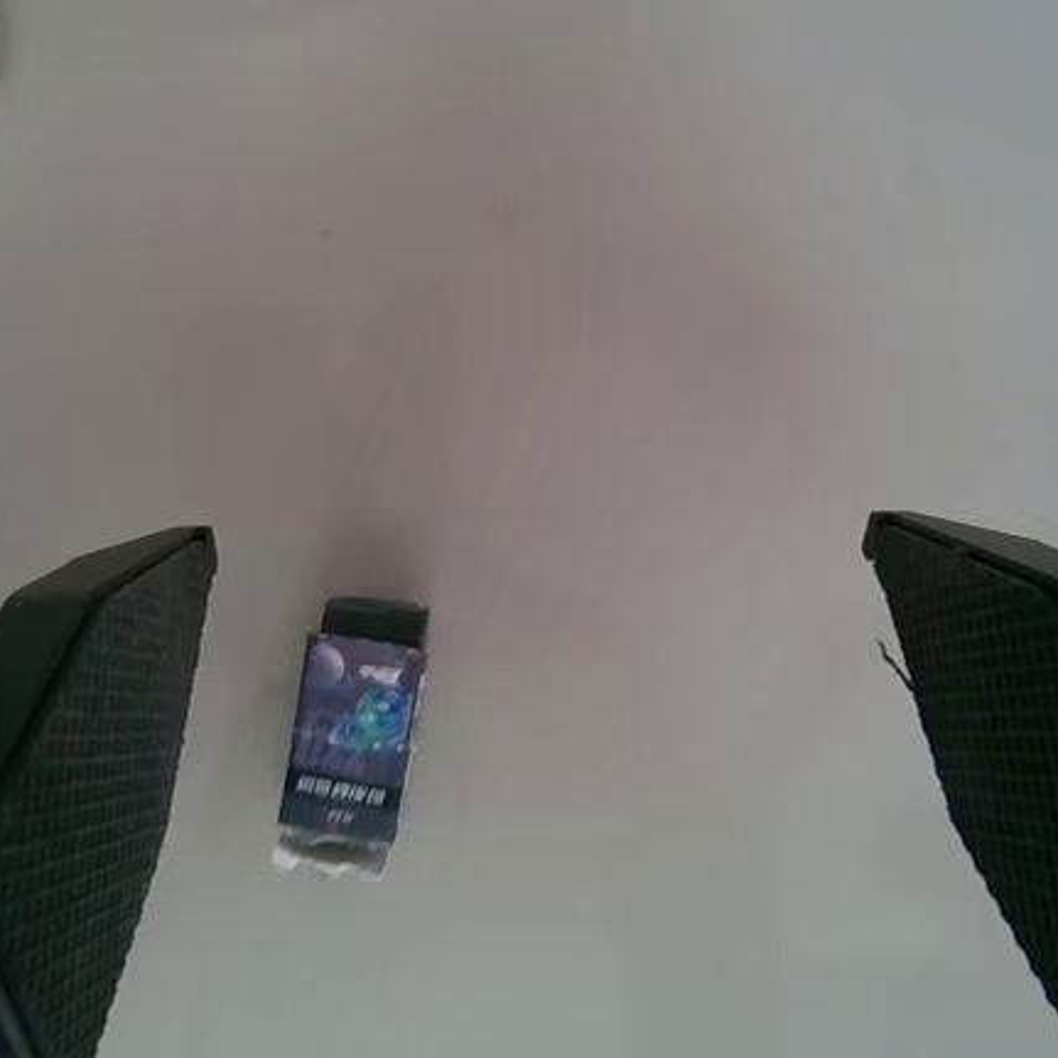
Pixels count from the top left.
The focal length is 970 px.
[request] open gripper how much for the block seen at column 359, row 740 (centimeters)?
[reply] Probably around 1.8 centimeters.
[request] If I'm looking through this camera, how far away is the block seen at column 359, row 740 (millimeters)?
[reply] The depth is 141 millimeters.
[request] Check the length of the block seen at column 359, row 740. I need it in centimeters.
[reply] It comes to about 4.1 centimeters.
